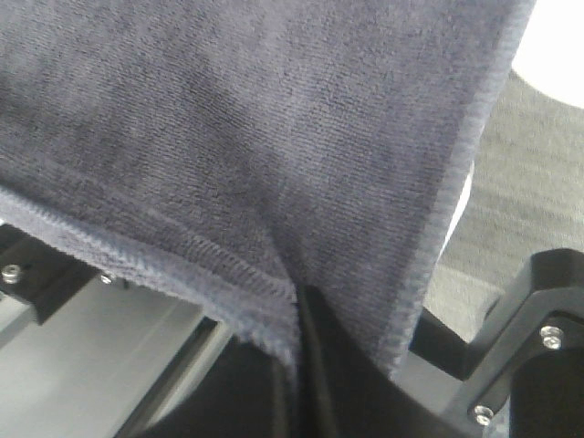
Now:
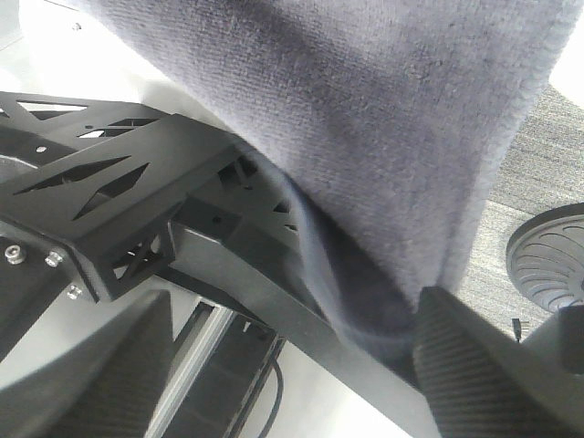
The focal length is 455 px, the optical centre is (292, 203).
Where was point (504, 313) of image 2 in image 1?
hidden
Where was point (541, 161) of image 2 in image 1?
[512, 237]
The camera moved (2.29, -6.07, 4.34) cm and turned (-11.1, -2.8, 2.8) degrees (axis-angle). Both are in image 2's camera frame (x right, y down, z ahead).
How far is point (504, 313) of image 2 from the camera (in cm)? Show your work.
Same point in image 1: hidden, so can't triangulate
Estimated depth ≈ 135.3 cm
